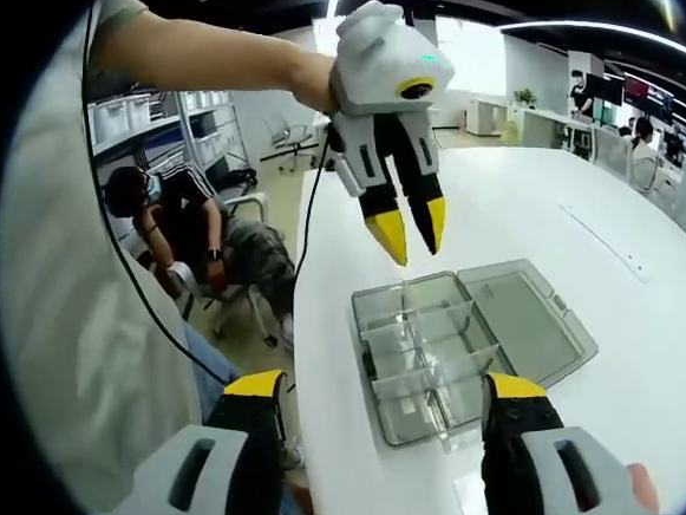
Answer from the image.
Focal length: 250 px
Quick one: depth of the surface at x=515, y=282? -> 25.7 cm
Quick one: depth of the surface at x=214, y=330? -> 126.0 cm
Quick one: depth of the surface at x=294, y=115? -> 354.9 cm
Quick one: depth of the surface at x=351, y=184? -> 18.1 cm
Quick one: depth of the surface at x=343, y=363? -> 25.0 cm
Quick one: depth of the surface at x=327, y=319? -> 30.1 cm
